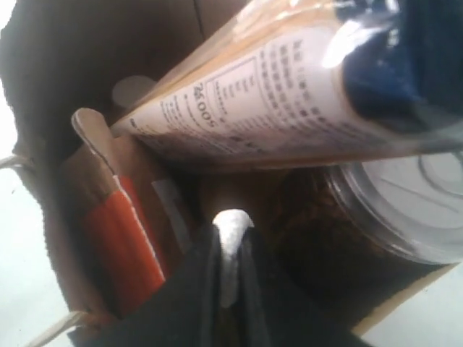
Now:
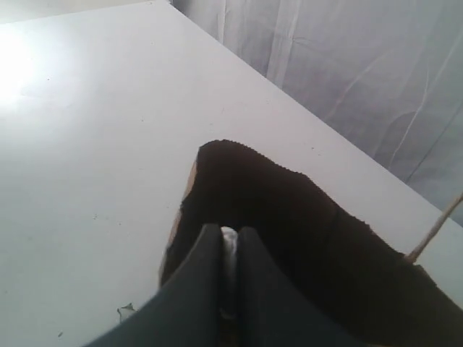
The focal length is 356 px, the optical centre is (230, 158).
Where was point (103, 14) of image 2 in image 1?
out of view
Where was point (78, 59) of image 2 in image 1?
out of view
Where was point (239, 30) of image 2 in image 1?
out of view
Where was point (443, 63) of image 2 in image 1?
out of view
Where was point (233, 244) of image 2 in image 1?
on the gripper
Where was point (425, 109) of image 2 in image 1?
out of view
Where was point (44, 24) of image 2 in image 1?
out of view
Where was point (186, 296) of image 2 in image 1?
on the gripper
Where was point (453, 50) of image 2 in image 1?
out of view
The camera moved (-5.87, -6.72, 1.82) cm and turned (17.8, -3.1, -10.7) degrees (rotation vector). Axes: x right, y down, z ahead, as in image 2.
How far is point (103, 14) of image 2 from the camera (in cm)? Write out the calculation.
In image 1: out of view, so can't triangulate
Depth ≈ 94.5 cm
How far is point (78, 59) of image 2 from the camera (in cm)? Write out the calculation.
In image 1: out of view, so can't triangulate
Depth ≈ 77.3 cm
